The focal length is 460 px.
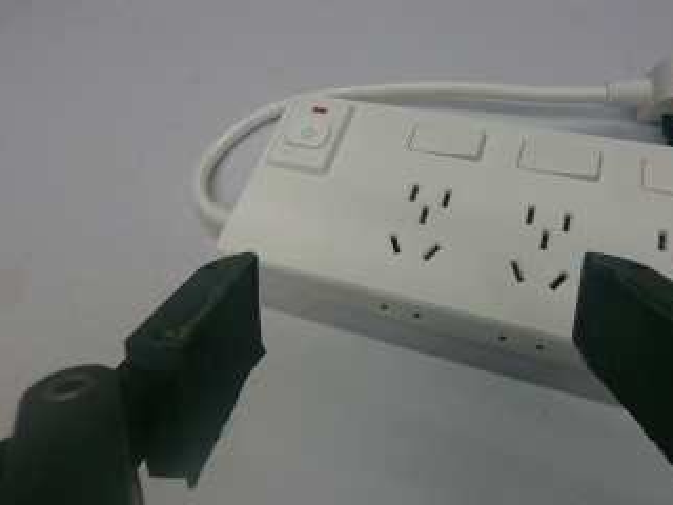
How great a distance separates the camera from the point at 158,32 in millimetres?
300

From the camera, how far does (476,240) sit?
0.524 feet

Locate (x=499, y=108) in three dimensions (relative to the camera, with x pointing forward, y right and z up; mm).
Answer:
(213, 78, 69)

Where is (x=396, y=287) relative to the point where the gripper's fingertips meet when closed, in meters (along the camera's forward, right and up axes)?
(0.048, 0.003, -0.006)

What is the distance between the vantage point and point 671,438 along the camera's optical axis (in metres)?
0.068

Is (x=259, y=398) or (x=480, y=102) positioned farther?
(x=480, y=102)

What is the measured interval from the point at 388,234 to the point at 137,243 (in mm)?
126

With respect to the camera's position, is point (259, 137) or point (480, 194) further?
point (259, 137)

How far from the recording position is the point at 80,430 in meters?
0.059

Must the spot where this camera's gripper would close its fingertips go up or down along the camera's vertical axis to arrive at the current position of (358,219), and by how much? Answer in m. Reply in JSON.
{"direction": "up", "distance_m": 0.019}

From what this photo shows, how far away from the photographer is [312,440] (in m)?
0.165

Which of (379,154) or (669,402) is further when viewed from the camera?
(379,154)

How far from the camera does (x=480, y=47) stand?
234 mm

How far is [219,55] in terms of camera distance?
0.907 feet

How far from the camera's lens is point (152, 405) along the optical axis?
0.071m

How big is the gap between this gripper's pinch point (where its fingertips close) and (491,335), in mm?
61

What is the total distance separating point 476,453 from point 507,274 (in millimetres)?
62

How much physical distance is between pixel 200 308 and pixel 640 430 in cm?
14.7

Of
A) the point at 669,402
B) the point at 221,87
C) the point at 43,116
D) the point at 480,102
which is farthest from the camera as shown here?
the point at 43,116

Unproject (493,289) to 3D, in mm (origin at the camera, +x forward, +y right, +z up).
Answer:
(151, 53, -12)

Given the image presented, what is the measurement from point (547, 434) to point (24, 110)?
1.089 feet

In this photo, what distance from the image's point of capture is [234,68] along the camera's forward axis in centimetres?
26.9

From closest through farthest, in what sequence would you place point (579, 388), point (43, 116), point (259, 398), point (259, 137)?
1. point (579, 388)
2. point (259, 398)
3. point (259, 137)
4. point (43, 116)

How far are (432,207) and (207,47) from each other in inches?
7.59

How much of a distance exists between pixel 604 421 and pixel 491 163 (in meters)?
0.100

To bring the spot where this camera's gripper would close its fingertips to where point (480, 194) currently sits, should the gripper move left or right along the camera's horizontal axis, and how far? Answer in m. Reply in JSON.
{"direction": "right", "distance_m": 0.036}

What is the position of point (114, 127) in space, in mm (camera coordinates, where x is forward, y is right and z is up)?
(267, -124, 70)
